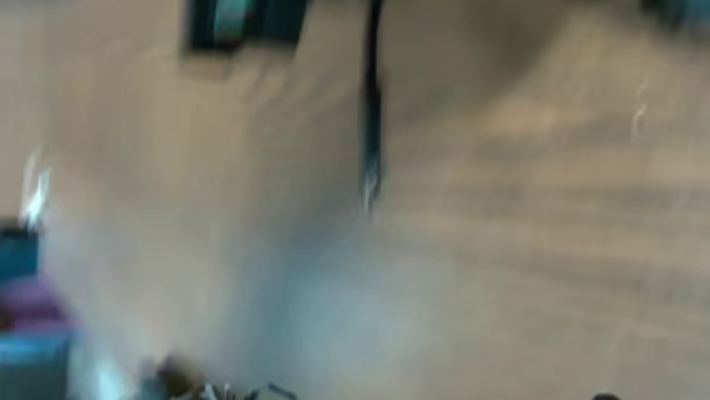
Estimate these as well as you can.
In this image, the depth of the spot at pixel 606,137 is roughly 19.6 cm.
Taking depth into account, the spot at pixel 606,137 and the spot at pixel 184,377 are 35.6 cm apart.
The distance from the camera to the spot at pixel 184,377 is 47.0 cm.
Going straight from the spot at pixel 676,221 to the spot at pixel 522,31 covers 8.2 cm.
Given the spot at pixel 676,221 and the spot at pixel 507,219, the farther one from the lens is the spot at pixel 507,219.
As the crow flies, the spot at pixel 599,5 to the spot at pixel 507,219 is 7.5 cm.
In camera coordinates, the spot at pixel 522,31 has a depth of 22.3 cm.
